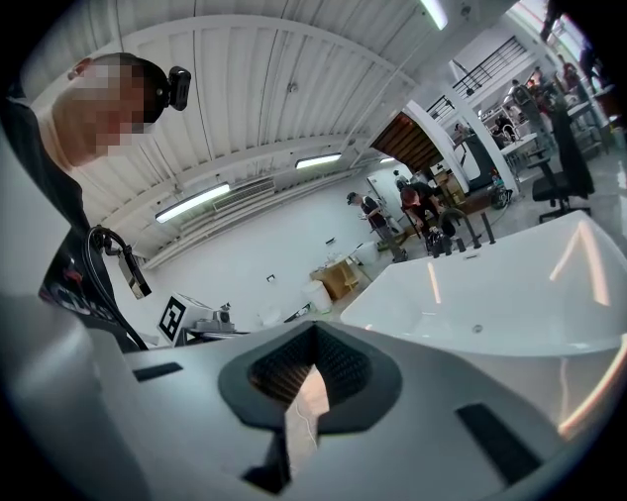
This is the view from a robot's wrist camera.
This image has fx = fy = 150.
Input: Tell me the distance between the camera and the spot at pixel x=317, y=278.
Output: About 10.0 feet
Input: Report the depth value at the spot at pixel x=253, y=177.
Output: About 7.7 feet
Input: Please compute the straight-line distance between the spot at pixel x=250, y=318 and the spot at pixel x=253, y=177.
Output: About 8.8 feet
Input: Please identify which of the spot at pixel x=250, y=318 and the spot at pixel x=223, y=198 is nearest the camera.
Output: The spot at pixel x=223, y=198
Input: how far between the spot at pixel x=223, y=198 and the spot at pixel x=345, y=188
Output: About 11.1 feet
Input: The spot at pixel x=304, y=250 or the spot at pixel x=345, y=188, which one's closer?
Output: The spot at pixel x=304, y=250
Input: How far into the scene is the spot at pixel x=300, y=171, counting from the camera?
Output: About 10.3 feet
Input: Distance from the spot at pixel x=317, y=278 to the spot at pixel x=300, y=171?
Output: About 7.9 feet
